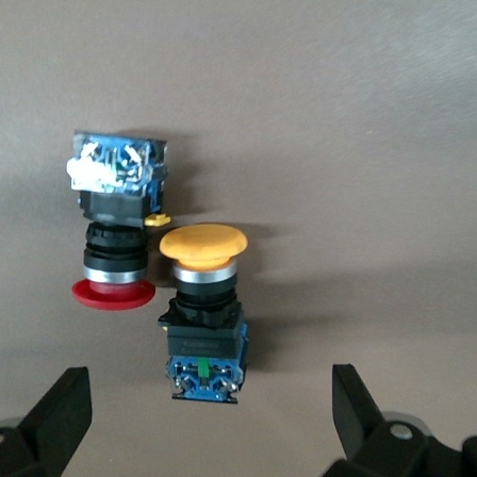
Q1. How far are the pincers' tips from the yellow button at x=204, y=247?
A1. 2.0 inches from the fingertips.

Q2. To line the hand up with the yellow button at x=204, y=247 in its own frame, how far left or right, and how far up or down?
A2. Move the gripper 0.1 inches to the left and 1.9 inches up.

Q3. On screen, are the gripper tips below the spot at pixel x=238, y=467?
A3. No.

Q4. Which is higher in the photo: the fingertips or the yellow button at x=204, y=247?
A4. The yellow button at x=204, y=247 is higher in the photo.

